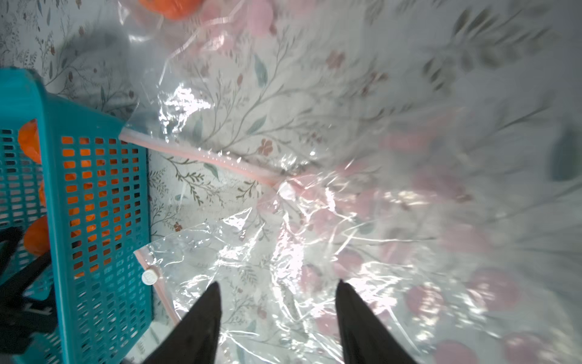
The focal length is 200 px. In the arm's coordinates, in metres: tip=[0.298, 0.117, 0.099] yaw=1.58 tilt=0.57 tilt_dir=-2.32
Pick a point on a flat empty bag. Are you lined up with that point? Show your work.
Flat empty bag: at (252, 252)
Spot straight below the gripper: (328, 231)
Offset right in the image ≈ -0.082 m
Offset up in the image ≈ -0.033 m
Image right, in the arm's axes = (cos(yaw), sin(yaw)) = (cos(1.58), sin(1.58)) = (-0.009, 1.000)
Image up, in the arm's axes = (-sin(yaw), cos(yaw)) = (-1.000, -0.009)
Move = offset right × image right + offset up × image up = -0.082 × (-0.009, 1.000) + (-0.033) × (-1.000, -0.009) = (0.034, -0.082) m
New position = tip + move = (0.298, 0.117) + (0.034, -0.082) = (0.332, 0.035) m
Length of the move = √(0.034² + (-0.082)²) = 0.089 m
Lined up (within 0.02 m)? 0.089 ≥ 0.02, so no
